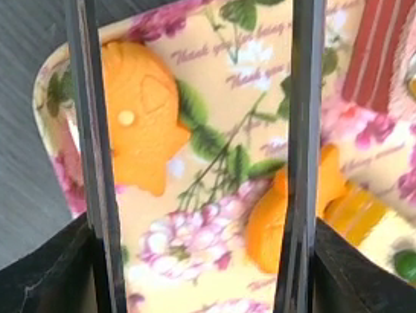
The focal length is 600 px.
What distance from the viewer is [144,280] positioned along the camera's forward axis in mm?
265

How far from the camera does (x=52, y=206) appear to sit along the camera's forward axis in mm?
241

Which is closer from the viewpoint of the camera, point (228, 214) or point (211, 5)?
point (211, 5)

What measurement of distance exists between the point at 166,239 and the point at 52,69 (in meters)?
0.092

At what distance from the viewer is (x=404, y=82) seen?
0.773 ft

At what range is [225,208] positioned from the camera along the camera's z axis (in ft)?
0.873

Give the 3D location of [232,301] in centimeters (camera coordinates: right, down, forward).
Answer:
(1.2, 6.9, 28.6)

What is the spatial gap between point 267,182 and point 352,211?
4.1cm

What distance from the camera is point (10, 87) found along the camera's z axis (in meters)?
0.219

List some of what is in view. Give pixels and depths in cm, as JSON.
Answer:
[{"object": "pastries", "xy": [133, 115], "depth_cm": 22.0}]

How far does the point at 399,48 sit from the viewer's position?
0.767 feet

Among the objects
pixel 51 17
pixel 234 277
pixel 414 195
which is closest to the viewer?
pixel 51 17

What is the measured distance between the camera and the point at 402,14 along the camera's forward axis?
0.235 m

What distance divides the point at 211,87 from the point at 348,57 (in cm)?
6.5

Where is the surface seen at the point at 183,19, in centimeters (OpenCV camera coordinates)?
(-0.9, -5.3, 23.0)

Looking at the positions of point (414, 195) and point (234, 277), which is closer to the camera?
point (234, 277)

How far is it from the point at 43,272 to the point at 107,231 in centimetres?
3.2

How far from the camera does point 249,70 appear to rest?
0.815 feet
